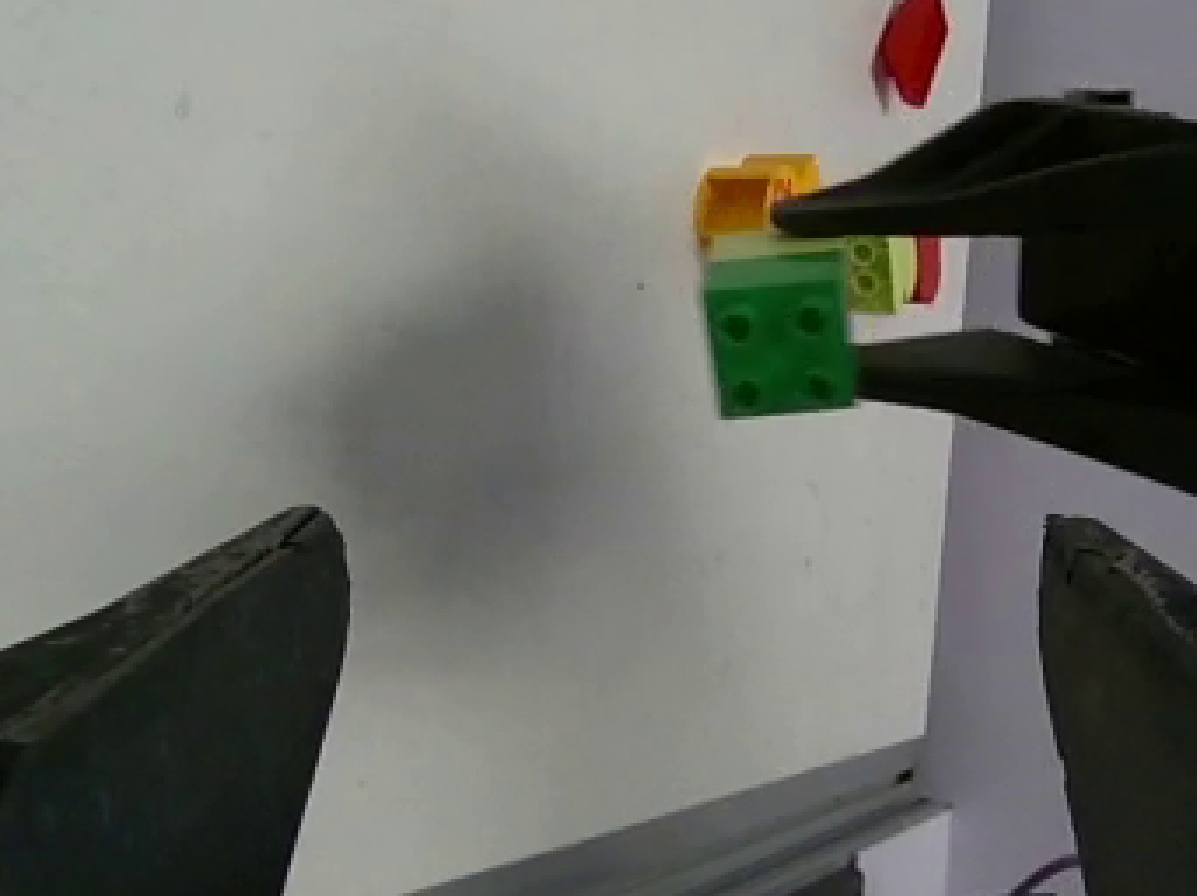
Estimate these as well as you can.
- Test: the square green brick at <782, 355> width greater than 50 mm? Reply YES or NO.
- NO
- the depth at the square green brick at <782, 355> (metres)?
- 0.307 m
